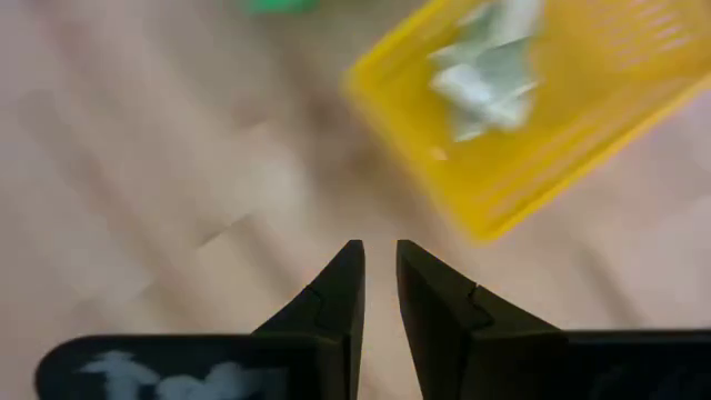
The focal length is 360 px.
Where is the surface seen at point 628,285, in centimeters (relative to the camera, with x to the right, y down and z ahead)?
(18.5, 5.7, 24.1)

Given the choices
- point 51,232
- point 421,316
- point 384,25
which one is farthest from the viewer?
point 51,232

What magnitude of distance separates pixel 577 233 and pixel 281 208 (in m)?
0.197

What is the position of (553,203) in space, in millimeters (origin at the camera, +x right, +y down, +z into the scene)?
(131, 2, 235)

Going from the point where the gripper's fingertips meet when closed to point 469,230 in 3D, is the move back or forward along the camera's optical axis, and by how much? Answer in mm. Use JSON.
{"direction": "forward", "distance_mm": 70}

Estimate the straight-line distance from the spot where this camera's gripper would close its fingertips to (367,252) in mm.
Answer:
136

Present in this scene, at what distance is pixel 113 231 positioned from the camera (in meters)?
0.250

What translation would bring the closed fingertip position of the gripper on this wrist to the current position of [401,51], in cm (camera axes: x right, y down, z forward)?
(1.4, -9.7, 7.9)

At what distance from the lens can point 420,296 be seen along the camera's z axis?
0.266ft

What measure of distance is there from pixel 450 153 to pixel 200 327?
0.211 m

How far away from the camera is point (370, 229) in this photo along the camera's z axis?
0.242m

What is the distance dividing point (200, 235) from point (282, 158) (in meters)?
0.079

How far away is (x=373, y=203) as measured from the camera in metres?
0.240

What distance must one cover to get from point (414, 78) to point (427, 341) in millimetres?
184

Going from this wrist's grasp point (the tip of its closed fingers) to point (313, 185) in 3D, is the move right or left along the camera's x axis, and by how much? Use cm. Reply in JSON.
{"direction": "left", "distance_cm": 3.7}

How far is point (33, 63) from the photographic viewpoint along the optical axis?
237 millimetres

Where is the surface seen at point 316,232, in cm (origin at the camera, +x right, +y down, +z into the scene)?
(-2.6, 2.2, 24.4)

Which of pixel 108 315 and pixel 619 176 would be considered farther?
pixel 108 315

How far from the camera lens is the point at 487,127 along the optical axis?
22.1cm

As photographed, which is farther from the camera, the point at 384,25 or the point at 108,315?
the point at 108,315

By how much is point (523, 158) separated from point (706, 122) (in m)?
0.116

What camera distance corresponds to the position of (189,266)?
251mm

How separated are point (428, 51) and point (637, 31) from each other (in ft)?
0.370

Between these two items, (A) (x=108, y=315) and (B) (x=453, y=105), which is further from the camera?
(A) (x=108, y=315)

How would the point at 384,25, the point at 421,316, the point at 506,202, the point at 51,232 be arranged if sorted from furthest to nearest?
the point at 51,232 > the point at 384,25 > the point at 506,202 > the point at 421,316

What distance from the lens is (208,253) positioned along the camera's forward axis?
24.9cm

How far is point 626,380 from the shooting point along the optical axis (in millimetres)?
37
